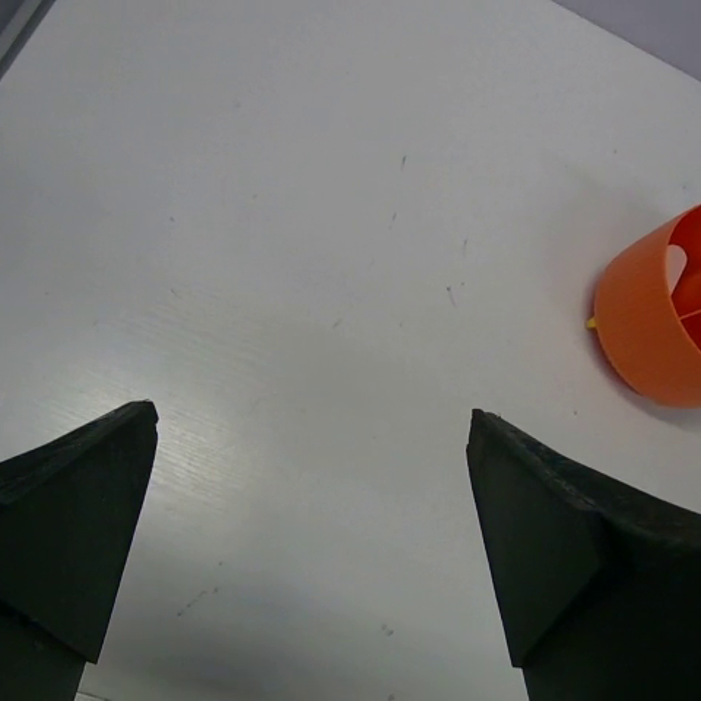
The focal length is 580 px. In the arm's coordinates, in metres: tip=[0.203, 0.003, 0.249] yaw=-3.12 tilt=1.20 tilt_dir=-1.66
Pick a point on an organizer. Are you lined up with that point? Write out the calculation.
Organizer: pixel (663, 342)
Going straight down, the gripper lands at: (221, 487)
Offset right in the picture ≈ 0.293 m
Offset up in the picture ≈ 0.102 m
Picture right, in the arm's axes = (cos(yaw), sin(yaw)) = (cos(-3.12), sin(-3.12)) = (-1.000, -0.022)
Picture up, in the arm's axes = (-sin(yaw), cos(yaw)) = (0.022, -1.000)
Move = offset right × picture right + offset up × picture up = 0.293 × (-1.000, -0.022) + 0.102 × (0.022, -1.000) = (-0.291, -0.108) m
Goal = tip + move = (0.203, 0.003) + (-0.291, -0.108) = (-0.088, -0.105) m
Length of the move = √((-0.291)² + (-0.108)²) = 0.310 m
Lined up (within 0.02 m)? 0.310 ≥ 0.02, so no
